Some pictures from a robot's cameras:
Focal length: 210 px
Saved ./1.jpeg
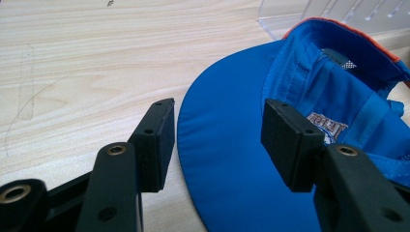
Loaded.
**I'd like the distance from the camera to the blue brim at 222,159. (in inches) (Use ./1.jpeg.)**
Approximately 5.8 inches.

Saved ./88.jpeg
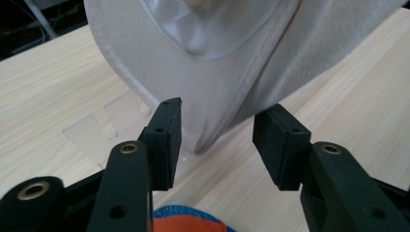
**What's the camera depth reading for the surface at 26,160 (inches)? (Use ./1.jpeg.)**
Approximately 5.4 inches.

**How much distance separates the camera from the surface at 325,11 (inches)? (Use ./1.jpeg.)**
Approximately 8.1 inches.

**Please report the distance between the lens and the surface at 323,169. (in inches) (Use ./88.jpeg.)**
Approximately 2.5 inches.

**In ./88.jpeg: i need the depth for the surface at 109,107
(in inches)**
Approximately 7.0 inches.

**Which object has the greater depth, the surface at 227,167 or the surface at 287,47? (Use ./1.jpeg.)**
The surface at 287,47.

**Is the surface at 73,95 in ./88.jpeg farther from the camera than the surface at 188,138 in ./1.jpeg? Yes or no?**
Yes.

